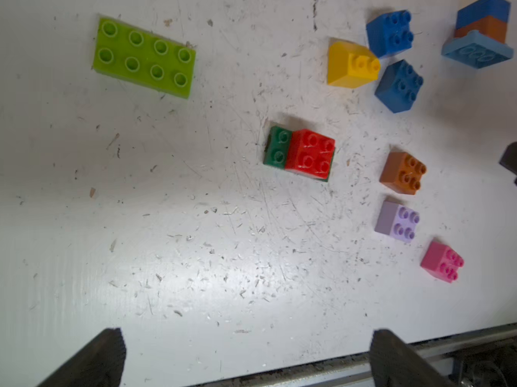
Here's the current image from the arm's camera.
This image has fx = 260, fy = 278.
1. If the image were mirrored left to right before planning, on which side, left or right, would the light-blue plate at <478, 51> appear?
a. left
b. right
a
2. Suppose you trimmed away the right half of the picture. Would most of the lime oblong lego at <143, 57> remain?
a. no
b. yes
b
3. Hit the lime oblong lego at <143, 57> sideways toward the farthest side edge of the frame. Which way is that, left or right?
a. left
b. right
b
